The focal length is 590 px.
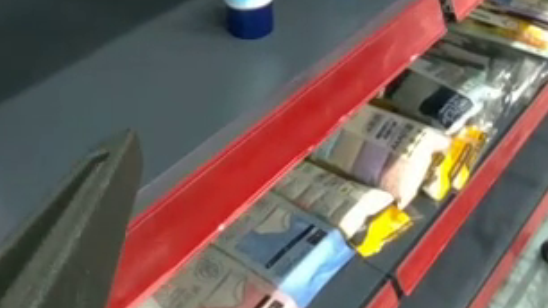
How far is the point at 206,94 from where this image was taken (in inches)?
14.90

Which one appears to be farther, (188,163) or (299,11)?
(299,11)

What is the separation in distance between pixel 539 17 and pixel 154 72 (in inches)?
39.13

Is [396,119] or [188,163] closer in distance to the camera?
[188,163]

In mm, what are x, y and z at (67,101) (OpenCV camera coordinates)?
(-131, -34, 391)

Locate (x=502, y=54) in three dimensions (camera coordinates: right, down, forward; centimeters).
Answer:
(41.2, -17.9, 103.6)

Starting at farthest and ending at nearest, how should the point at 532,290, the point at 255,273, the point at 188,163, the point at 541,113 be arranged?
1. the point at 532,290
2. the point at 541,113
3. the point at 255,273
4. the point at 188,163

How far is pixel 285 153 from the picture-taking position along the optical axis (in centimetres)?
37.6

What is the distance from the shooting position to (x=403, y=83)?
90.8 centimetres

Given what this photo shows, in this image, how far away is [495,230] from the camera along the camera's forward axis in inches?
50.97

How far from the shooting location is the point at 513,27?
114.3cm

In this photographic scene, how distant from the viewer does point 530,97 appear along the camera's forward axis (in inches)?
39.97

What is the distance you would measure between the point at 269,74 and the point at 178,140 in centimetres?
8.0

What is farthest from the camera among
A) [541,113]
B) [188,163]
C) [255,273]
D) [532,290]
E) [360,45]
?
[532,290]

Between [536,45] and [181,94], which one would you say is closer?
[181,94]

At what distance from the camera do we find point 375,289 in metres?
0.76

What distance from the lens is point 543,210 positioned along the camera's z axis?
1.37 metres

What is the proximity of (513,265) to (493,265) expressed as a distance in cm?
15.4

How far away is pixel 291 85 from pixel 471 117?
0.56m

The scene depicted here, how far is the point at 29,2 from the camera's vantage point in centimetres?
51.0

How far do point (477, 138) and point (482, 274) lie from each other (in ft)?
1.50

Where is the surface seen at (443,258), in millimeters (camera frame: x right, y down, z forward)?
(366, 226, 1239)

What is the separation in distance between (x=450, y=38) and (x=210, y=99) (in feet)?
2.72
